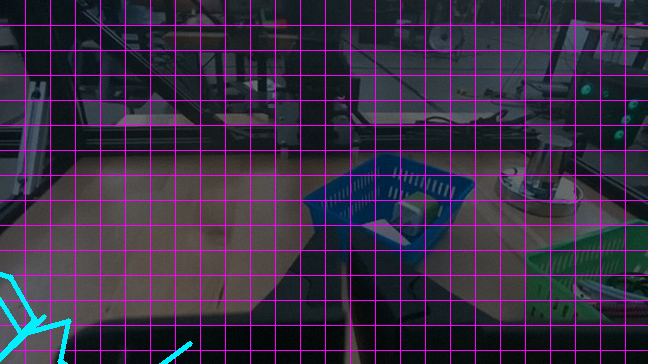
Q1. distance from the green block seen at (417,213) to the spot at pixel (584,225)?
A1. approx 8.3 inches

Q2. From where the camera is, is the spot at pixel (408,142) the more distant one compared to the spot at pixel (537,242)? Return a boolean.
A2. True

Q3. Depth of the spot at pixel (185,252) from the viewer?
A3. 14.2 inches from the camera.

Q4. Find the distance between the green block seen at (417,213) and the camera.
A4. 15.0 inches.

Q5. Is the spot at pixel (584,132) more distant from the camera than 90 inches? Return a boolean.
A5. True

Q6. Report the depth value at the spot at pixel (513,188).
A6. Roughly 18.2 inches.

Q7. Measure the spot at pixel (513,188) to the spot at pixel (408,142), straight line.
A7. The distance is about 7.1 inches.

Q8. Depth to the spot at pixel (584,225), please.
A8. It's 16.8 inches away.

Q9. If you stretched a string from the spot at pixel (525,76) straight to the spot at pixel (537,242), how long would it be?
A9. About 172.8 inches.

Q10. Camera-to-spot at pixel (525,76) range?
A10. Maybe 161.5 inches.

